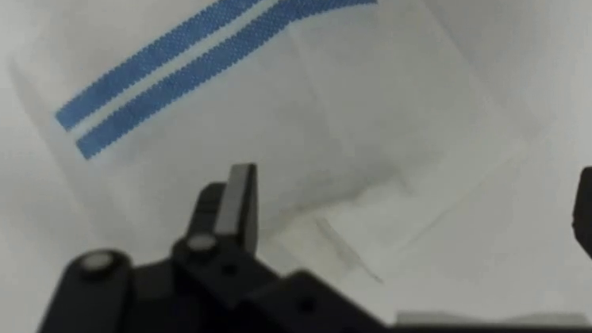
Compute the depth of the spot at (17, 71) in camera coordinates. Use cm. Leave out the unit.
26.4

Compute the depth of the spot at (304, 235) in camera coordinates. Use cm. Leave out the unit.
33.0

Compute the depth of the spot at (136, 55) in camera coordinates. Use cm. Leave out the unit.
26.6

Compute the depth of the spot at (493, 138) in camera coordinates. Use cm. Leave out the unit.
31.3

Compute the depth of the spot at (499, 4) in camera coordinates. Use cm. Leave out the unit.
27.5

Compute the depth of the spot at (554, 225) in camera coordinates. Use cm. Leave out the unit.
34.9

